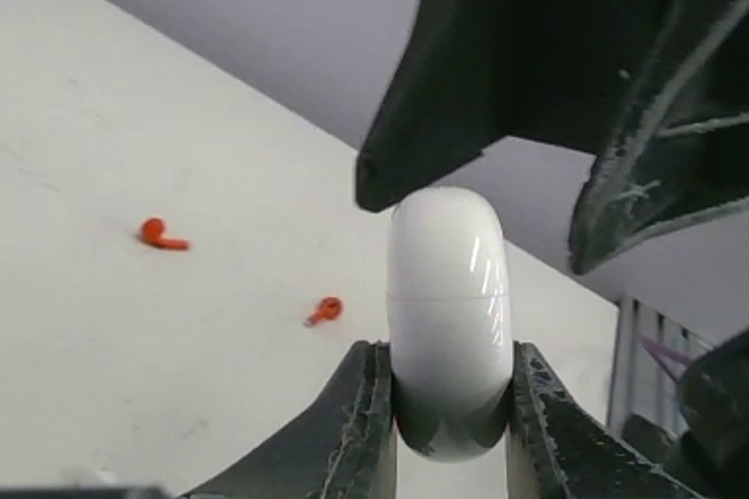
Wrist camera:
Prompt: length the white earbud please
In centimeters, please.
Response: The longest measurement of the white earbud is around 4.6cm.

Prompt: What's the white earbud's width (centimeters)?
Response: The width across the white earbud works out to 1.9cm.

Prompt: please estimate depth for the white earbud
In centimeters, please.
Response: The distance between the lens and the white earbud is 11.8cm.

